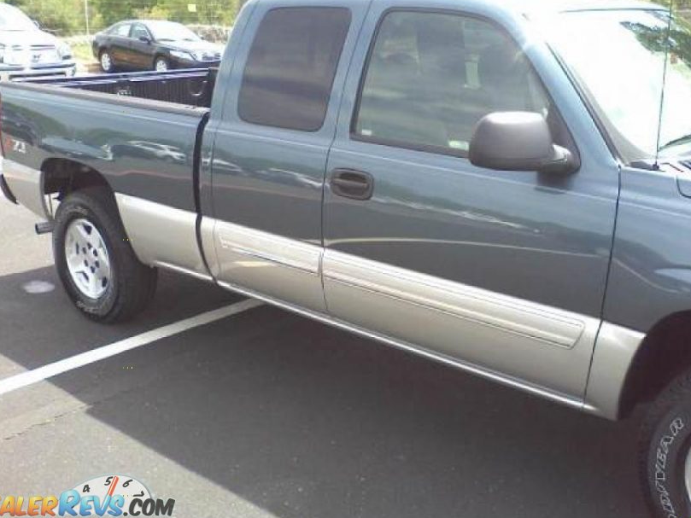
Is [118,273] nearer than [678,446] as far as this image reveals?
No

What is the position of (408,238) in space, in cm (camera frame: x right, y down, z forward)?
(25, -8, 306)

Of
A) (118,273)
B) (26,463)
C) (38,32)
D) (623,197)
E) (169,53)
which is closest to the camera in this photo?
(623,197)

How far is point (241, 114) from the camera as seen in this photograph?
367cm

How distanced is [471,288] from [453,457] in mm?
838

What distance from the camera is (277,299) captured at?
3.74 metres

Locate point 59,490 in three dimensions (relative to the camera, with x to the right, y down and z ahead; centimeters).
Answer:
(-113, 92, 313)

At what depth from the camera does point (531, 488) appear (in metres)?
3.13

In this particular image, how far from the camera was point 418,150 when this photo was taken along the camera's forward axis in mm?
3063

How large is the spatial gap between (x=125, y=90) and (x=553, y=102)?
353 centimetres

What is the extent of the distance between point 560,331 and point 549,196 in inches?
18.6

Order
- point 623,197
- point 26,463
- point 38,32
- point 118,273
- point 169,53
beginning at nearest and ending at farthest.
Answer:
1. point 623,197
2. point 26,463
3. point 118,273
4. point 38,32
5. point 169,53

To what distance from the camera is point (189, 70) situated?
19.7 ft

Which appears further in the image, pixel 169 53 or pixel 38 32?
pixel 169 53

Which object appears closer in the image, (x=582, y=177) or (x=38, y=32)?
(x=582, y=177)

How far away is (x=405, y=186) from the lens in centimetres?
304

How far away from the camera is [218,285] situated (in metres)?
4.00

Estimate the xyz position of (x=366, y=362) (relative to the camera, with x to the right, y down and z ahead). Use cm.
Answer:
(12, 56, 421)

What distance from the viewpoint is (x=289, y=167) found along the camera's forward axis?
3.41 metres

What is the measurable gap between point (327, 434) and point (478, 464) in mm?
682

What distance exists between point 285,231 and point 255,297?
0.48 m

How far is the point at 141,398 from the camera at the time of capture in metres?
3.82

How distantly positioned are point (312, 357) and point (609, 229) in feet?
6.93
